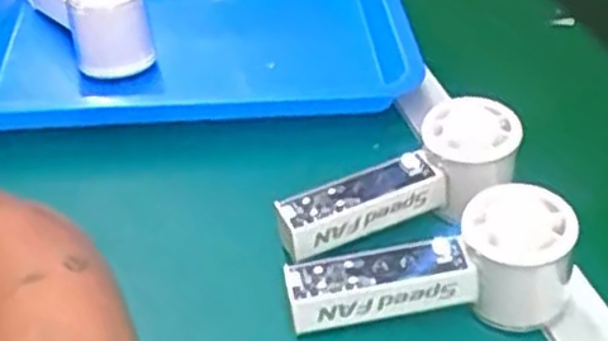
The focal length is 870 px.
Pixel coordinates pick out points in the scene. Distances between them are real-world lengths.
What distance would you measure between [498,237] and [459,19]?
673mm

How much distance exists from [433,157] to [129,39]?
0.27 metres

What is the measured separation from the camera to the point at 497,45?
3.123 ft

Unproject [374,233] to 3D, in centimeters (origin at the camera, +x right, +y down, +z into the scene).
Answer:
(4.1, 3.7, 51.5)

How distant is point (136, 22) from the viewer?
2.153 feet

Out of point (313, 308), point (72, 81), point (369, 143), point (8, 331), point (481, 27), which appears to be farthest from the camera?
point (481, 27)

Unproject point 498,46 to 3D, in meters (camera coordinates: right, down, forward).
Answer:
(0.213, -0.136, 0.948)

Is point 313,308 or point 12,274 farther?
point 313,308

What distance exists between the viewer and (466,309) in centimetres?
46.8

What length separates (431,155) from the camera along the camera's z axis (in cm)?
50.7

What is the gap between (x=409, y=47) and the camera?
2.101 ft

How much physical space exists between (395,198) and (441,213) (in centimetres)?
4.1

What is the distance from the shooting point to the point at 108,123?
618mm

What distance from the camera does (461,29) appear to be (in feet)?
3.44

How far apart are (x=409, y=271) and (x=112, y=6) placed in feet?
1.08

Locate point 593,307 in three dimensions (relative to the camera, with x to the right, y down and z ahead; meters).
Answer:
(0.160, 0.076, 0.482)

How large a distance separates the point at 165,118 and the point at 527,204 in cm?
28.3

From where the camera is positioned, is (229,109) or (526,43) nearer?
(229,109)

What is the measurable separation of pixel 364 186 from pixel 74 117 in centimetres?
23.2

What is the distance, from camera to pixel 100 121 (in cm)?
61.6

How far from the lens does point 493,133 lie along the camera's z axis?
1.653 feet

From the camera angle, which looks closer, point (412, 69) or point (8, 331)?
point (8, 331)

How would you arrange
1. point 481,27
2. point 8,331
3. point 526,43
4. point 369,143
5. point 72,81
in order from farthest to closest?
point 481,27
point 526,43
point 72,81
point 369,143
point 8,331
